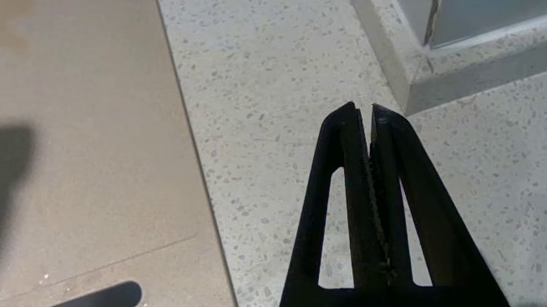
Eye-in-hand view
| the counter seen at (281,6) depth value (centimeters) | 38.8 |
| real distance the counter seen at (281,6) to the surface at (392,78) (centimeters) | 10.4 |
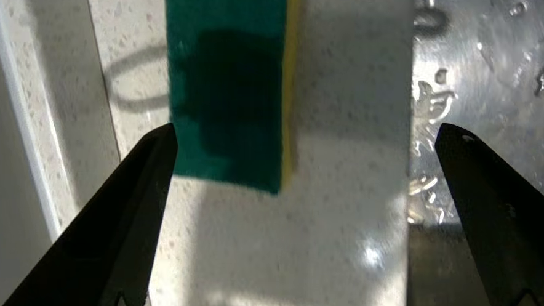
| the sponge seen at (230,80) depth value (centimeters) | 17.5 |
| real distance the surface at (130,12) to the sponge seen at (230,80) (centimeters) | 6.5 |
